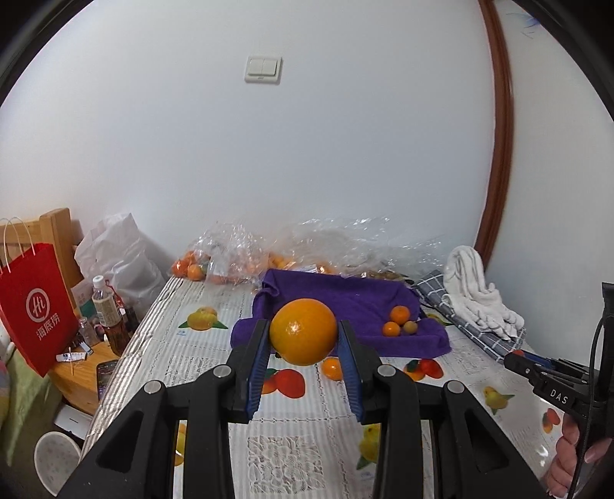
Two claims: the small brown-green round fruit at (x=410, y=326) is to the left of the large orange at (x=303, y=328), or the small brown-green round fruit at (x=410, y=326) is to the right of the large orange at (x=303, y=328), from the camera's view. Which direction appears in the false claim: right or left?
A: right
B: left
B

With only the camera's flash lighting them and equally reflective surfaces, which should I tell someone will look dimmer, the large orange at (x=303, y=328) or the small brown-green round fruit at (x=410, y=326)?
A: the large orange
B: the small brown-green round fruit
B

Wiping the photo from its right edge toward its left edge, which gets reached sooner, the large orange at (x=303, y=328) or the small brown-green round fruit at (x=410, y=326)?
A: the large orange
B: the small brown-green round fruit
B

